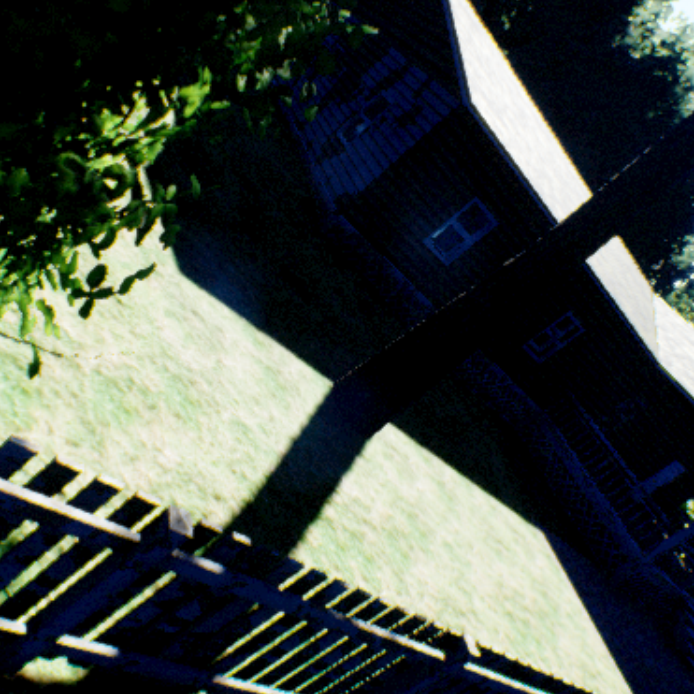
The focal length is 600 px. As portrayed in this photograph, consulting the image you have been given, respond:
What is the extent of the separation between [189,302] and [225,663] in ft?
14.0

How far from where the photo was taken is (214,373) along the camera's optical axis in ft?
21.3

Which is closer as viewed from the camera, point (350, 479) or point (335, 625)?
point (335, 625)

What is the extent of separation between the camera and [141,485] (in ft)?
15.1

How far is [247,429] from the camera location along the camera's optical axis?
6.34 m

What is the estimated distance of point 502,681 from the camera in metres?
4.81

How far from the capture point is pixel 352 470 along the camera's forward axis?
25.5ft

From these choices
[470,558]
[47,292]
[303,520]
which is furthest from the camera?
[470,558]

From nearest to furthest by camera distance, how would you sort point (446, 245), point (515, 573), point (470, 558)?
point (470, 558)
point (515, 573)
point (446, 245)

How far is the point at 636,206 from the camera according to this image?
24.8 ft

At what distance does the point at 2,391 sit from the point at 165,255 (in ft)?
11.6

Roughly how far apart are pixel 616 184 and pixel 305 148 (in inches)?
372

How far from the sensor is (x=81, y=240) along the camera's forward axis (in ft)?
6.02

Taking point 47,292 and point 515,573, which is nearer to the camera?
point 47,292

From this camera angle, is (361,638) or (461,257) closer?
(361,638)

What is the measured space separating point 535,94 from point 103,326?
48.9 metres

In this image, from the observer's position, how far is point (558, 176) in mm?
15695

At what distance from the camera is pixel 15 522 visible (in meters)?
2.54

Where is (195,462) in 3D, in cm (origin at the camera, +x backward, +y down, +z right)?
(-530, 97, -132)

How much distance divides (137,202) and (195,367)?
14.6ft

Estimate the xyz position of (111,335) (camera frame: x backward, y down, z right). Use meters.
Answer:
(-5.42, -0.12, -2.15)

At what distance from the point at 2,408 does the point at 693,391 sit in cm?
1649

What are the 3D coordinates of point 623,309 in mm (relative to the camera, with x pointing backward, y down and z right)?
(-15258, -1015, 6959)
